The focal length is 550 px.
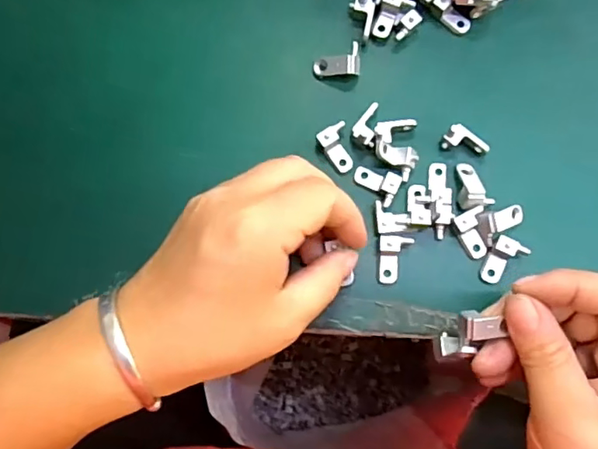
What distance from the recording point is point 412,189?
0.29m

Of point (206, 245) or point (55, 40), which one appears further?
point (55, 40)

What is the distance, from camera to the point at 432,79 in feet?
1.04

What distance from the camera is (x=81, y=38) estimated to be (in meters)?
0.32

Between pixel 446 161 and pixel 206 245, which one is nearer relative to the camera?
pixel 206 245

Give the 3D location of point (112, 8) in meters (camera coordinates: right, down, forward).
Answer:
(-0.109, -0.126, 0.325)

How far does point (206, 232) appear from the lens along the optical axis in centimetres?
21.8

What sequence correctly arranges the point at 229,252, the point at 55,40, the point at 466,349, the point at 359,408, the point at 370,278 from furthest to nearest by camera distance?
the point at 359,408, the point at 55,40, the point at 370,278, the point at 466,349, the point at 229,252

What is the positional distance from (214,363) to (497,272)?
15.1cm

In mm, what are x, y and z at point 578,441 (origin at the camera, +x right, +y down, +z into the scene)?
(108, 84, 214)

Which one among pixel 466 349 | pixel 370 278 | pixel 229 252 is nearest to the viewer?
pixel 229 252

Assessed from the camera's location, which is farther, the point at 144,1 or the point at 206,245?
the point at 144,1

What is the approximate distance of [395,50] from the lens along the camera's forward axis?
0.31 meters

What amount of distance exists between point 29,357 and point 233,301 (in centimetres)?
9.1

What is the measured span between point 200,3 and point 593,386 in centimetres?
28.1

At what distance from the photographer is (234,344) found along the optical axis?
22.1cm

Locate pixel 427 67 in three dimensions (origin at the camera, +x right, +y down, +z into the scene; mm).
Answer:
(73, -89, 315)

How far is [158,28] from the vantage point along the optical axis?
0.32m

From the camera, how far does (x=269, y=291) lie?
8.75 inches

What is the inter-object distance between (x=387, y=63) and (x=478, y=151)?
71 millimetres

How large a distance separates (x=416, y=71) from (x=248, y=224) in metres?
0.16

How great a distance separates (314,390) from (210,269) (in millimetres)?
602

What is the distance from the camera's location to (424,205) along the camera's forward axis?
0.938 ft
